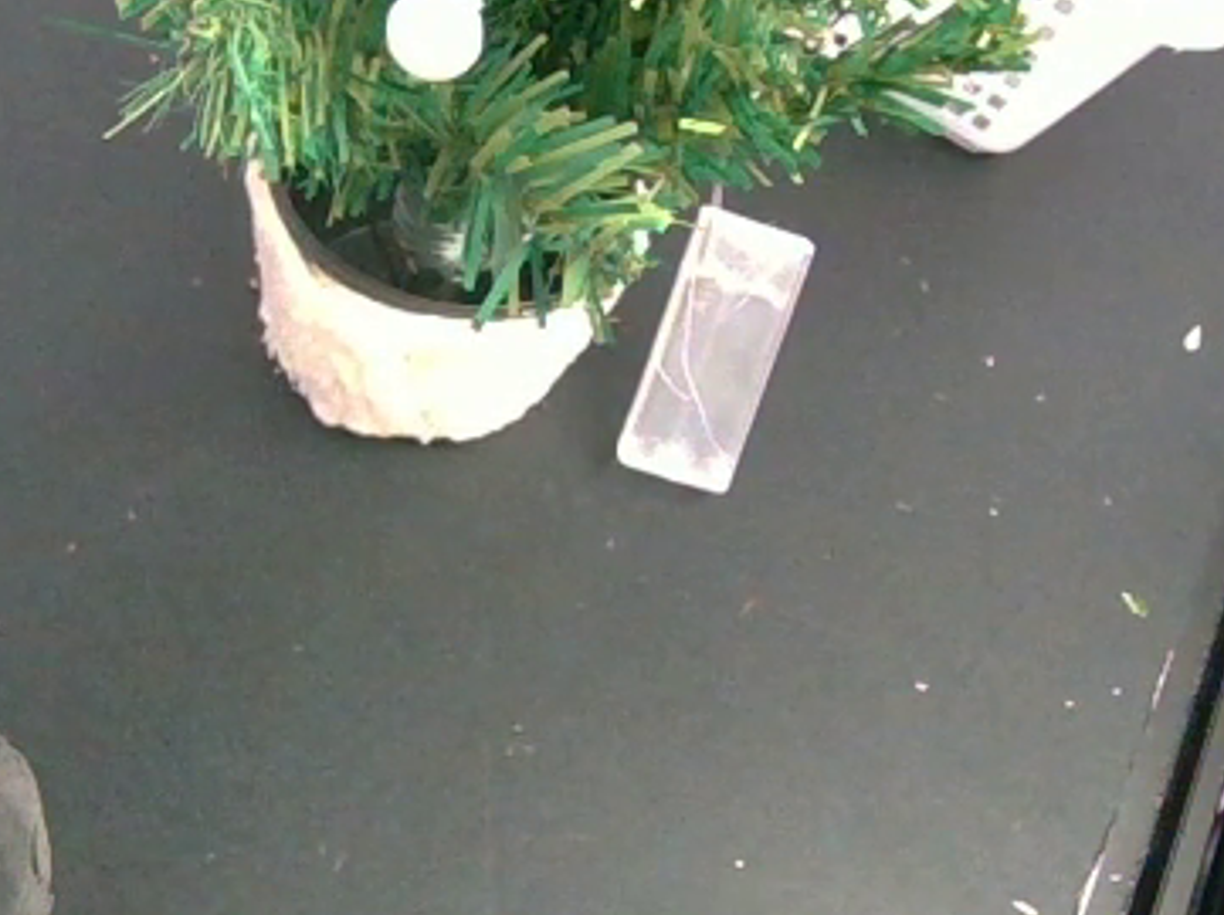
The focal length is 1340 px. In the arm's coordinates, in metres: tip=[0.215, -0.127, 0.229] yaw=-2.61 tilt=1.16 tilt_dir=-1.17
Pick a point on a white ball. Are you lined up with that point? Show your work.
White ball: pixel (435, 22)
Going straight down, the gripper lands: below the picture
Gap right in the picture ≈ -0.027 m
Gap up in the picture ≈ 0.139 m
Picture right, in the arm's axes = (cos(yaw), sin(yaw)) = (cos(-2.61), sin(-2.61)) = (-0.862, -0.507)
Picture up, in the arm's axes = (-sin(yaw), cos(yaw)) = (0.507, -0.862)
Move = gap right × picture right + gap up × picture up = -0.027 × (-0.862, -0.507) + 0.139 × (0.507, -0.862) = (0.094, -0.106) m
Goal = tip + move = (0.215, -0.127) + (0.094, -0.106) = (0.309, -0.233) m
Distance to move = √(0.094² + (-0.106)²) = 0.142 m
Lined up (within 0.02 m)? 0.142 ≥ 0.02, so no
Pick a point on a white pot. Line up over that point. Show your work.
White pot: pixel (381, 360)
Going straight down, the gripper lands: below the picture
Gap right in the picture ≈ -0.026 m
Gap up in the picture ≈ 0.172 m
Picture right, in the arm's axes = (cos(yaw), sin(yaw)) = (cos(-2.61), sin(-2.61)) = (-0.862, -0.507)
Picture up, in the arm's axes = (-sin(yaw), cos(yaw)) = (0.507, -0.862)
Move = gap right × picture right + gap up × picture up = -0.026 × (-0.862, -0.507) + 0.172 × (0.507, -0.862) = (0.110, -0.135) m
Goal = tip + move = (0.215, -0.127) + (0.110, -0.135) = (0.325, -0.262) m
Distance to move = √(0.110² + (-0.135)²) = 0.174 m
Lined up to begin with (within 0.02 m)? 0.174 ≥ 0.02, so no
